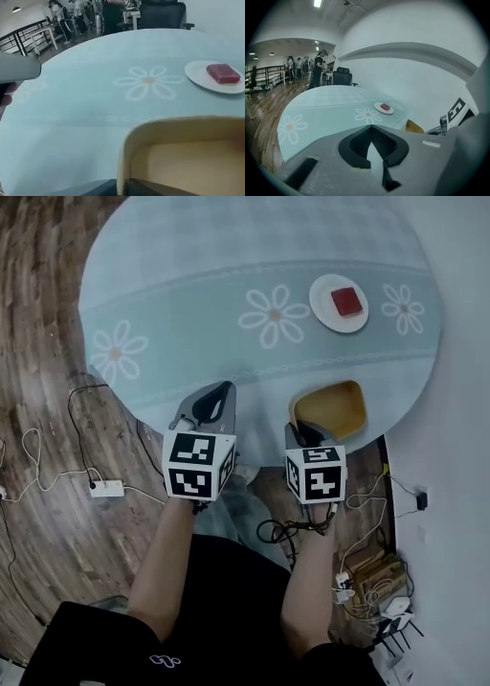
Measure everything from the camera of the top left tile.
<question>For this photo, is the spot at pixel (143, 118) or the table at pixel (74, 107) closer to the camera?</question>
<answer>The spot at pixel (143, 118)</answer>
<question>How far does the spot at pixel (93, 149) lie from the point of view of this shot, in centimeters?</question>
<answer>Approximately 17.8 cm</answer>
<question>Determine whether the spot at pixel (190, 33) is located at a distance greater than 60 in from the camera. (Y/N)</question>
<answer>N</answer>
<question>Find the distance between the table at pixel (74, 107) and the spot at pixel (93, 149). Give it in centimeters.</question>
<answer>Approximately 11.3 cm</answer>
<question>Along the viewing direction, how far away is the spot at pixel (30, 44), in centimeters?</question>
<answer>Approximately 311.6 cm</answer>
